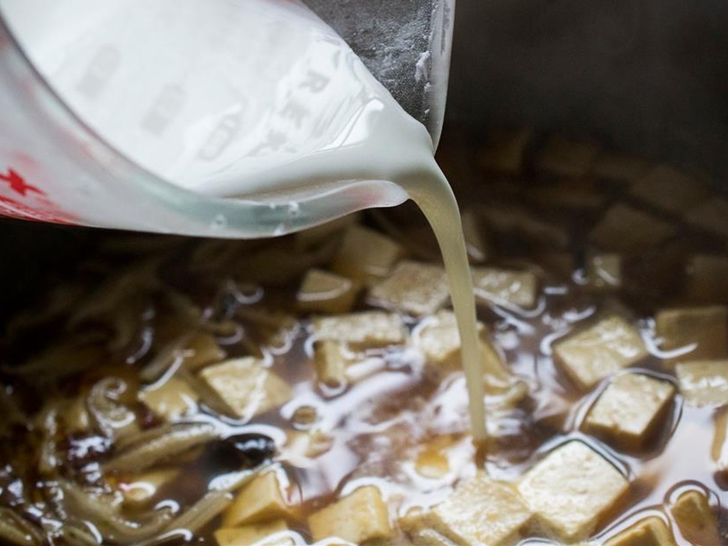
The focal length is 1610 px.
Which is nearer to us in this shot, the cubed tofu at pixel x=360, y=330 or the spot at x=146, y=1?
the spot at x=146, y=1
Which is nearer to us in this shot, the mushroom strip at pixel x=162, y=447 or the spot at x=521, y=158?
the mushroom strip at pixel x=162, y=447
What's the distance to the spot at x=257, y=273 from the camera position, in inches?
~12.6 in
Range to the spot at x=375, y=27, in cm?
~27.0 cm
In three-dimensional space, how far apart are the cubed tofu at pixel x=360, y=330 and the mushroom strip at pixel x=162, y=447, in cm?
~4.4 cm
